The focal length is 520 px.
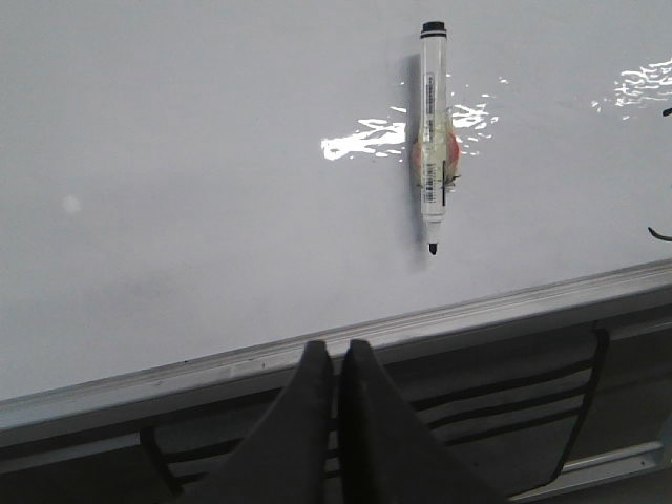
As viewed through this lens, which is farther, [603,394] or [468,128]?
[603,394]

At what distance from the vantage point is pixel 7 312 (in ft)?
1.042

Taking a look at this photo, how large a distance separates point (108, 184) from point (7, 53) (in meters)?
0.091

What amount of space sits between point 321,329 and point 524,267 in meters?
0.142

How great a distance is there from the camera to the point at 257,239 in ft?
1.073

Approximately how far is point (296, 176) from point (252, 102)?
5.2 centimetres

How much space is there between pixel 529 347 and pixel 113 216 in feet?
1.118

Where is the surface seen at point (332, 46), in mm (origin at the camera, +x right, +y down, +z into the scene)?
(-3, -112, 316)

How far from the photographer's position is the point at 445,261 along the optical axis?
0.343 metres

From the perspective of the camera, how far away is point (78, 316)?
322 mm

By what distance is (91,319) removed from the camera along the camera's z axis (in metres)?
0.323

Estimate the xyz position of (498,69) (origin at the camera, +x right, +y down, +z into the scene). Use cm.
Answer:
(10.1, -10.1, 32.7)

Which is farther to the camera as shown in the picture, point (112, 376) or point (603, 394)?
point (603, 394)

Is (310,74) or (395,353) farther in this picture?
(395,353)

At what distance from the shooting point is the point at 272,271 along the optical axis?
0.331m

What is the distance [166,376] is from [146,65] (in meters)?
0.192

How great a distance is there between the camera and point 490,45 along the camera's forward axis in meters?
0.325

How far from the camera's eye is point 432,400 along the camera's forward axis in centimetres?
45.8

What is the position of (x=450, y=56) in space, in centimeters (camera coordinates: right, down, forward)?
(7.1, -10.8, 32.3)

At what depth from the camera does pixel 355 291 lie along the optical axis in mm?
338

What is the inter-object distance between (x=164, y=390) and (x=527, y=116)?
0.290m

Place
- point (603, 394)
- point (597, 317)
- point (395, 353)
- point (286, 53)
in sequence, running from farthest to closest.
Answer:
point (603, 394) > point (597, 317) > point (395, 353) > point (286, 53)

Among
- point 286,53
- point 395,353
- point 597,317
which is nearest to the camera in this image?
point 286,53
